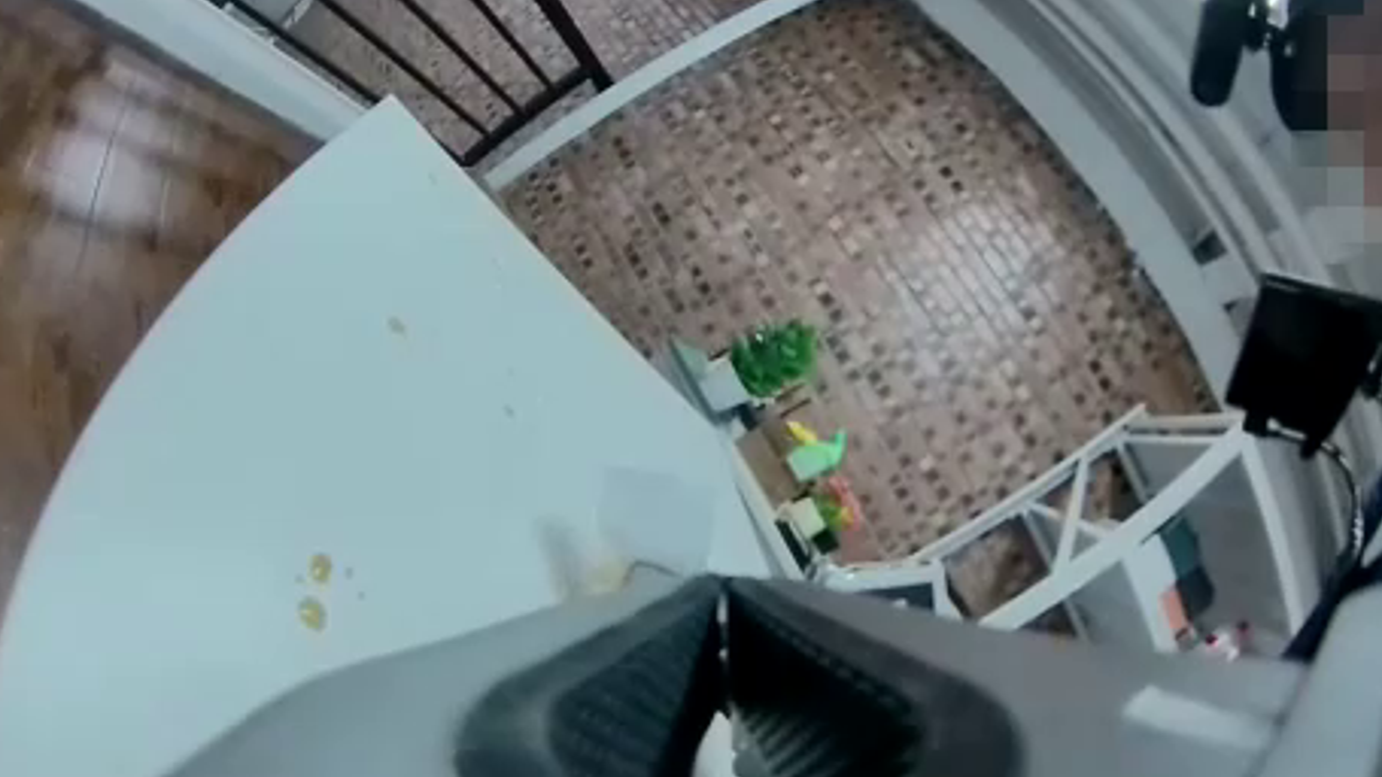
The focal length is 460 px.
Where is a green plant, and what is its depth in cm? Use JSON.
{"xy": [776, 353], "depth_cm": 96.1}
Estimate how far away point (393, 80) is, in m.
2.384
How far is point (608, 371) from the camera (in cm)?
58.9
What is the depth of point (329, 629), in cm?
13.4
